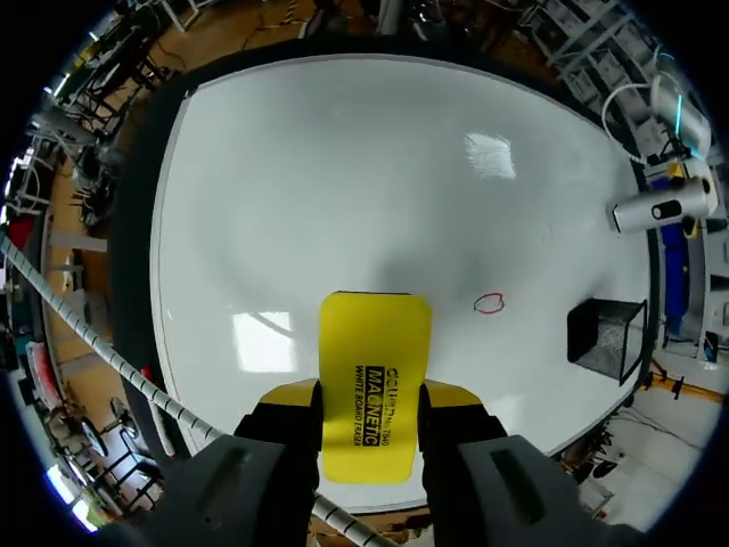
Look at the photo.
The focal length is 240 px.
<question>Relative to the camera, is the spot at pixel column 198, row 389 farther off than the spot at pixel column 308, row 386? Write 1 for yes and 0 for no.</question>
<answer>1</answer>
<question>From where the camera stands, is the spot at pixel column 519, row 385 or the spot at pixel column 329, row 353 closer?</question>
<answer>the spot at pixel column 329, row 353</answer>
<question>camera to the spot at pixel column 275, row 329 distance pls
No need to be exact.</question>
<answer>8 inches</answer>
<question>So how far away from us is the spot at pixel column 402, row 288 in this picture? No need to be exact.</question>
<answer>8 inches</answer>
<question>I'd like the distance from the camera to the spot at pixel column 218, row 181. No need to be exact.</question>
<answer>8 inches</answer>
